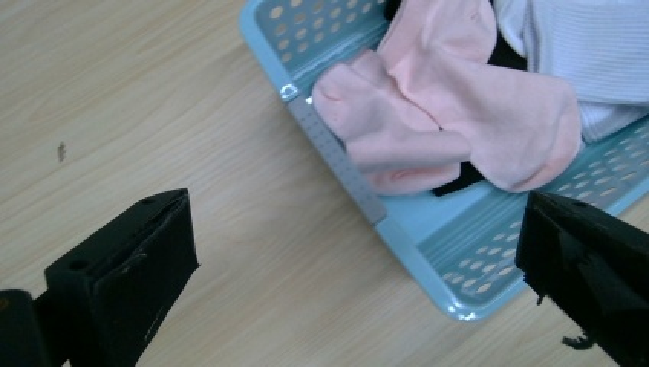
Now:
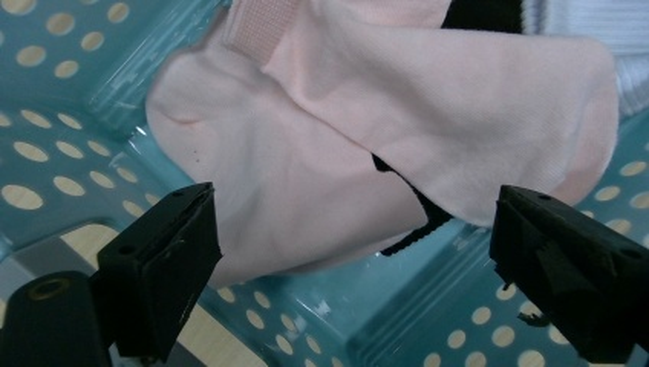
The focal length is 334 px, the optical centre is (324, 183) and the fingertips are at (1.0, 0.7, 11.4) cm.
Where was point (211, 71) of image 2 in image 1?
[355, 74]
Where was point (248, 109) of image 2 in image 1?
[372, 95]
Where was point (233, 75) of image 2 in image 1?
[366, 78]
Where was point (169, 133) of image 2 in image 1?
[322, 103]
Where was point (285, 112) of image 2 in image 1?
[393, 99]
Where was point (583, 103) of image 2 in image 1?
[559, 111]
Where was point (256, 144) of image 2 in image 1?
[373, 113]
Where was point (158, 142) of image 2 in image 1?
[315, 106]
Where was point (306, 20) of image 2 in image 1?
[415, 52]
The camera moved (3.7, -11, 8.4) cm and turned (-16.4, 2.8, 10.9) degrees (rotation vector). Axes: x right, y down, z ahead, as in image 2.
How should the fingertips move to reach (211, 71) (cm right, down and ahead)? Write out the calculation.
In image 1: (355, 74)
Lens distortion: small
Corrected for the turn = (355, 74) rotated by (16.4, -2.8, -10.9) degrees = (308, -49)
Parallax in y = -49 − 71 = -120 px
Pixels from centre = -49 − 183 = -232 px
Depth = (focal length × move down − pixels from centre × move ahead) ÷ parallax = (334 × (-11) − (-232) × 8.4) ÷ (-120) = (-3674 − (-1948.8)) ÷ (-120) = -1725.2 ÷ (-120) = 14.4 cm
Right of the camera = (x − centre x) × depth ÷ focal length = (211 − 324) × 14.4 ÷ 334 = -4.9 cm
Down from the camera = (y − centre y) × depth ÷ focal length = (71 − 183) × 14.4 ÷ 334 = -4.8 cm
From the fingertips = (right, down, depth) − fingertips = (-4.9, -4.8, 14.4) − (1.0, 0.7, 11.4) = (-5.9, -5.5, 3.0) cm
Is that point where the fingertips would close? no
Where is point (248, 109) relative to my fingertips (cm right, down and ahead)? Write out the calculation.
In image 1: (372, 95)
Lens distortion: small
Corrected for the turn = (372, 95) rotated by (16.4, -2.8, -10.9) degrees = (331, -25)
Parallax in y = -25 − 109 = -134 px
Pixels from centre = -25 − 183 = -208 px
Depth = (focal length × move down − pixels from centre × move ahead) ÷ parallax = (334 × (-11) − (-208) × 8.4) ÷ (-134) = (-3674 − (-1747.2)) ÷ (-134) = -1926.8 ÷ (-134) = 14.4 cm
Right of the camera = (x − centre x) × depth ÷ focal length = (248 − 324) × 14.4 ÷ 334 = -3.3 cm
Down from the camera = (y − centre y) × depth ÷ focal length = (109 − 183) × 14.4 ÷ 334 = -3.2 cm
From the fingertips = (right, down, depth) − fingertips = (-3.3, -3.2, 14.4) − (1.0, 0.7, 11.4) = (-4.3, -3.9, 3.0) cm
Is that point where the fingertips would close? no
